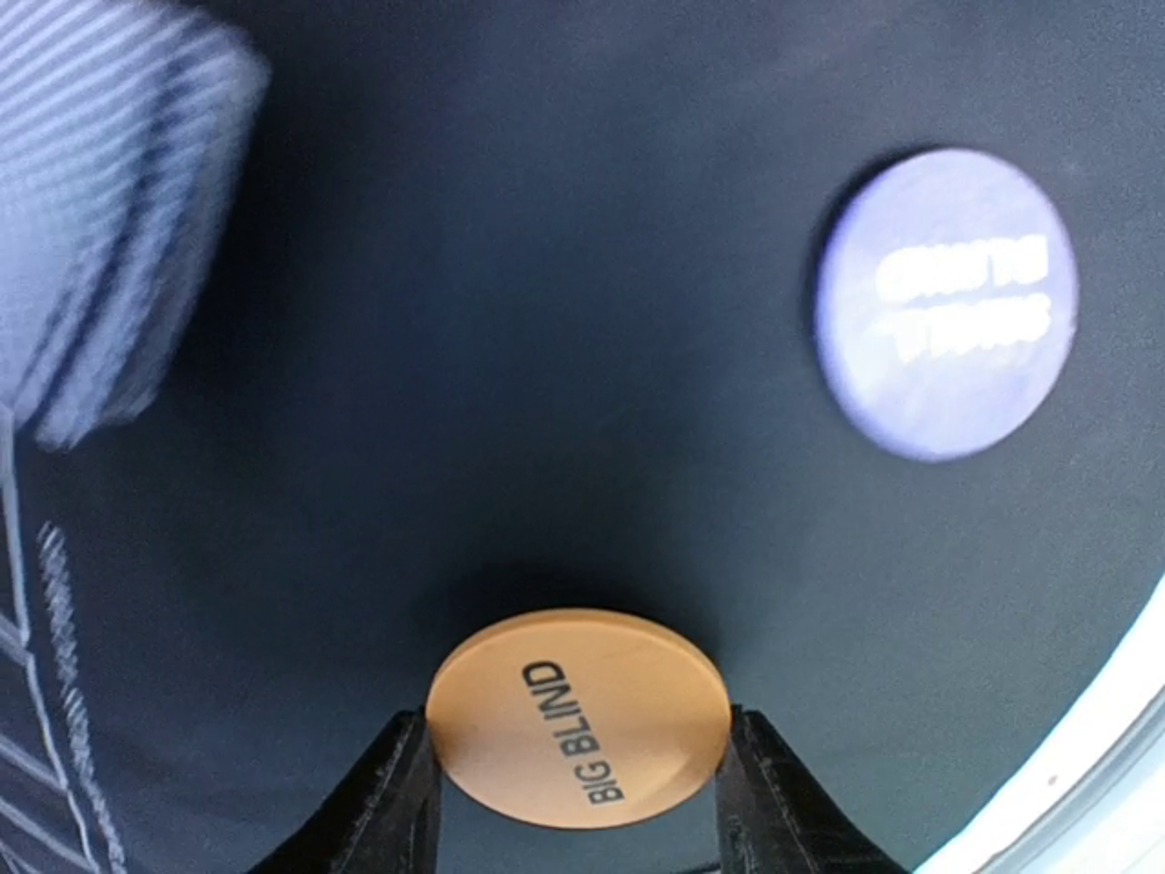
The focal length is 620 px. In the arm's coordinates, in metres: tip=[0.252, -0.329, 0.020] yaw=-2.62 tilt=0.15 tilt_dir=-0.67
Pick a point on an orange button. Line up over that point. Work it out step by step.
Orange button: at (576, 718)
Going straight down, the gripper lands at: (579, 742)
Gap right in the picture ≈ 0.000 m
Gap up in the picture ≈ 0.010 m
Picture right, in the arm's axes = (cos(yaw), sin(yaw)) = (cos(-2.62), sin(-2.62)) = (-0.867, -0.498)
Picture up, in the arm's axes = (-sin(yaw), cos(yaw)) = (0.498, -0.867)
Move = gap right × picture right + gap up × picture up = 0.000 × (-0.867, -0.498) + 0.010 × (0.498, -0.867) = (0.005, -0.009) m
New position = tip + move = (0.252, -0.329) + (0.005, -0.009) = (0.257, -0.338) m
Distance to move = √(0.005² + (-0.009)²) = 0.010 m
Lined up before moving (within 0.02 m)? 0.010 < 0.02, so yes
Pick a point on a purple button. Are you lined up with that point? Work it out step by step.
Purple button: at (949, 264)
Going straight down, the gripper lands at: (579, 742)
Gap right in the picture ≈ 0.055 m
Gap up in the picture ≈ 0.077 m
Picture right, in the arm's axes = (cos(yaw), sin(yaw)) = (cos(-2.62), sin(-2.62)) = (-0.867, -0.498)
Picture up, in the arm's axes = (-sin(yaw), cos(yaw)) = (0.498, -0.867)
Move = gap right × picture right + gap up × picture up = 0.055 × (-0.867, -0.498) + 0.077 × (0.498, -0.867) = (-0.009, -0.094) m
New position = tip + move = (0.252, -0.329) + (-0.009, -0.094) = (0.243, -0.423) m
Distance to move = √((-0.009)² + (-0.094)²) = 0.094 m
Lined up (within 0.02 m)? 0.094 ≥ 0.02, so no
